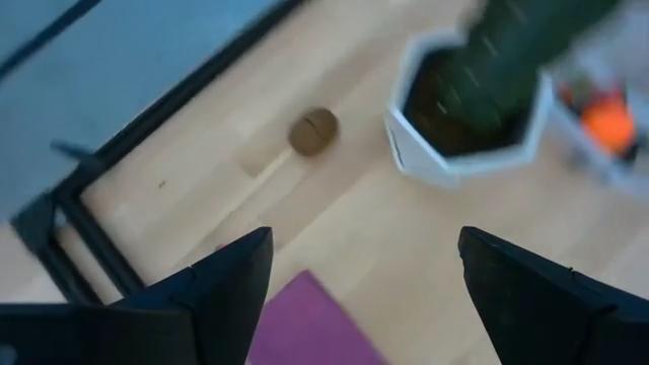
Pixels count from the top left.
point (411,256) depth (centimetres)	41.0
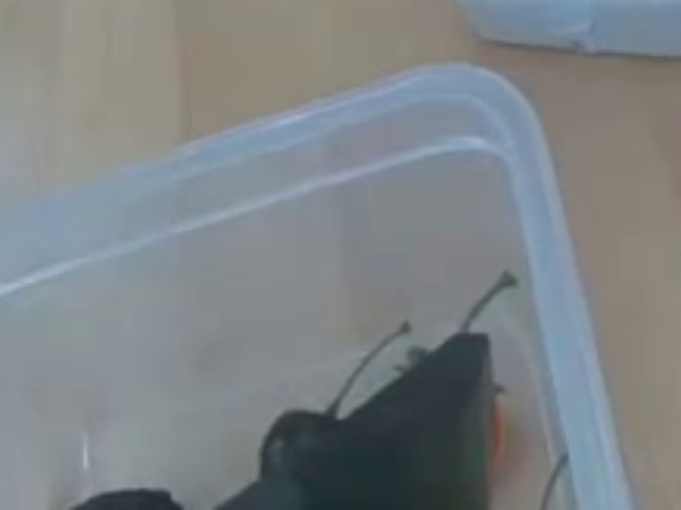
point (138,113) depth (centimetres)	35.5
